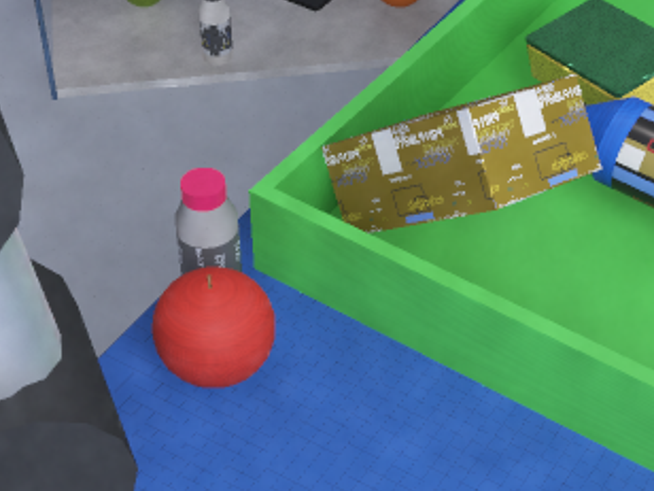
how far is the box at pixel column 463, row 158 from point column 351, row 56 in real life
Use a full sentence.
The real-world distance between point column 351, row 56 and the box at pixel column 463, row 158 is approximately 134 centimetres.
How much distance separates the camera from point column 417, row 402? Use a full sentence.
From the viewpoint of this photo, point column 417, row 402 is 101 centimetres away.
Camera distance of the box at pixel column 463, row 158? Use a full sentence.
The distance from the camera to the box at pixel column 463, row 158 is 98 centimetres.
